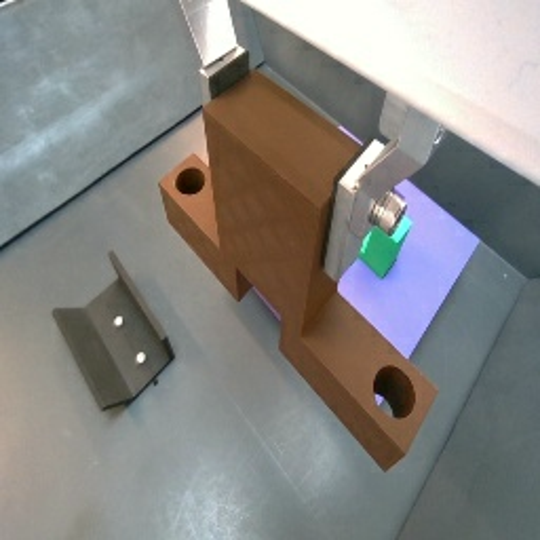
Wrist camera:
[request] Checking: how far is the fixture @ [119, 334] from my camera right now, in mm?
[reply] 406 millimetres.
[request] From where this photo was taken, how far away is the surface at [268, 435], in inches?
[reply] 14.4 inches.
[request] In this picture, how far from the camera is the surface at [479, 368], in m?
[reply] 0.405 metres.
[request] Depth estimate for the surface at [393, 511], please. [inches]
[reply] 13.2 inches.
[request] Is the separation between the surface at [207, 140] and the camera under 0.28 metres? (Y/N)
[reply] Y.
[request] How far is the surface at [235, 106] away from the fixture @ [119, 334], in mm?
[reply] 341 millimetres.
